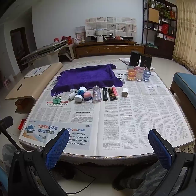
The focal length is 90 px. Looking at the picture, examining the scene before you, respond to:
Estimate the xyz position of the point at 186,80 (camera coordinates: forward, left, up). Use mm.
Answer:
(599, -872, 201)

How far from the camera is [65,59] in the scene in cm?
230.7

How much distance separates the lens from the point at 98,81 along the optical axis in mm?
466

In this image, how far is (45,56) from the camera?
1364mm

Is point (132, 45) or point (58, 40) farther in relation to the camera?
point (58, 40)

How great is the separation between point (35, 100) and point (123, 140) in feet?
1.697

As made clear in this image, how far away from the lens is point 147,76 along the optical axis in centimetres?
47.7

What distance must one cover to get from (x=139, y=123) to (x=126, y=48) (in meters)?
2.262

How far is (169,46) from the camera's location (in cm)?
179.3

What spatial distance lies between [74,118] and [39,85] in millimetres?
384

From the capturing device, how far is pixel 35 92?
18.78 inches

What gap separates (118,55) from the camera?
7.145 ft

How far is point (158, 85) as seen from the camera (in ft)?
1.484

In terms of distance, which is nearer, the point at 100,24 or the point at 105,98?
the point at 105,98

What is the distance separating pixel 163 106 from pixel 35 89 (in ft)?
2.336

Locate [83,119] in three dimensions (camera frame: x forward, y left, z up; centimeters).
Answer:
(34.7, 5.5, -8.0)

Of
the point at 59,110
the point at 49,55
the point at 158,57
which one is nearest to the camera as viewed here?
the point at 59,110
